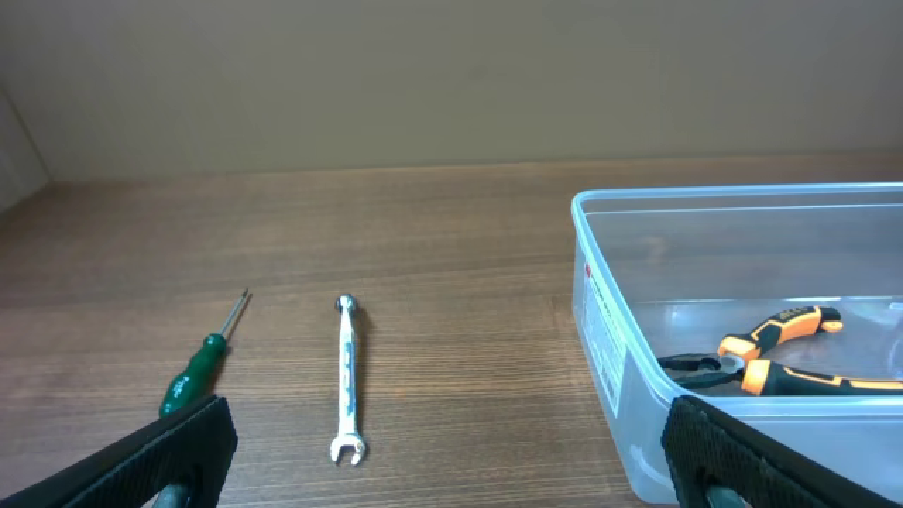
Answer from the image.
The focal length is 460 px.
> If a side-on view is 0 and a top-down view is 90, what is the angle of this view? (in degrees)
34
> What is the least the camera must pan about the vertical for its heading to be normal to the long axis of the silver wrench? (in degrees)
82
